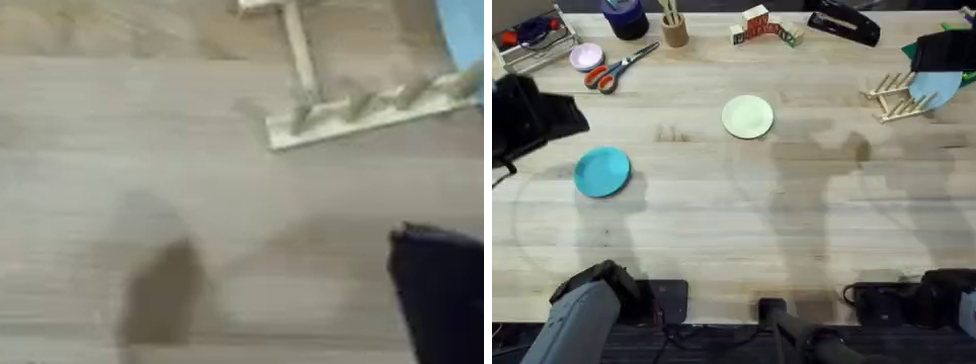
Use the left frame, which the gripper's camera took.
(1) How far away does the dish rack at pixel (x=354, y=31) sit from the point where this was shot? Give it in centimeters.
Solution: It's roughly 44.9 cm from the lens.
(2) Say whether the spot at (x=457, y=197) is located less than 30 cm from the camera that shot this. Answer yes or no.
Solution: no
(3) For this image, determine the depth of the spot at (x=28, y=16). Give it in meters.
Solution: It's about 0.447 m away.
